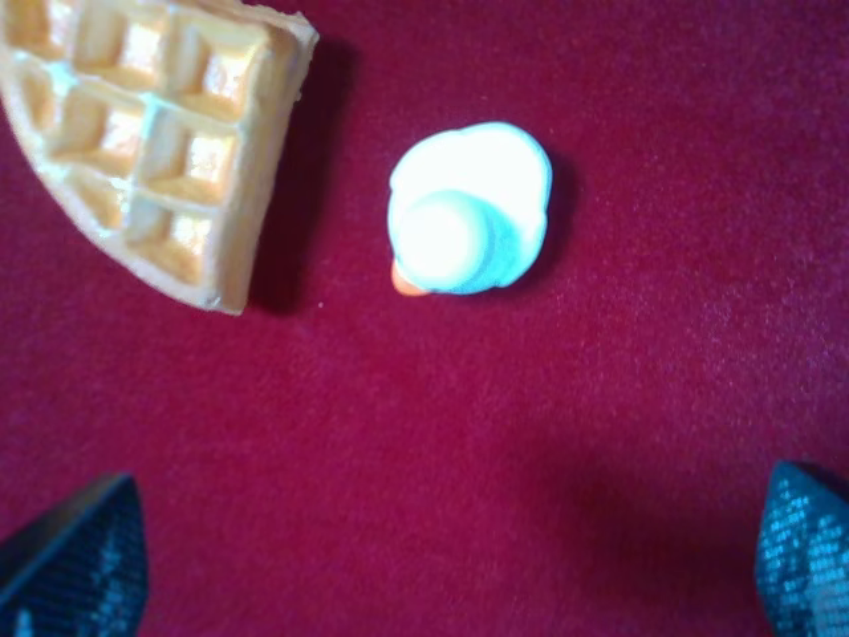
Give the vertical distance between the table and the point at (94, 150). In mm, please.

32 mm

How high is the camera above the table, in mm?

245 mm

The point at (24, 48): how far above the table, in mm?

34 mm

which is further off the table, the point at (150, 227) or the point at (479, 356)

the point at (150, 227)

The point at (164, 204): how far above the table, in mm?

34 mm

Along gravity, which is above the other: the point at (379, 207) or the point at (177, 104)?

the point at (177, 104)

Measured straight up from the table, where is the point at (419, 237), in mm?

40 mm

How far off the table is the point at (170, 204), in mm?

34 mm

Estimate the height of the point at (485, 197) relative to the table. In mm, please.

24 mm

